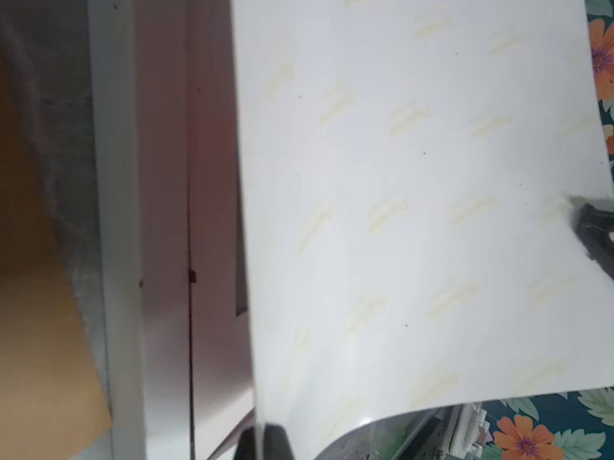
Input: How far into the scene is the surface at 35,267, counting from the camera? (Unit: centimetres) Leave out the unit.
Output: 11.8
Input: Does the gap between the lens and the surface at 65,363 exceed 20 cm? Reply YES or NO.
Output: NO
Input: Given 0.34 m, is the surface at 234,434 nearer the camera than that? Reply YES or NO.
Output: YES
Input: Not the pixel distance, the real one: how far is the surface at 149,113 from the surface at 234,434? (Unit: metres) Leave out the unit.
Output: 0.130
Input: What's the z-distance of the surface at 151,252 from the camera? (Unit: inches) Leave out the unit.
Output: 4.8
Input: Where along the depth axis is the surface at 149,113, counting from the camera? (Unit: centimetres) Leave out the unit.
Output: 11.3
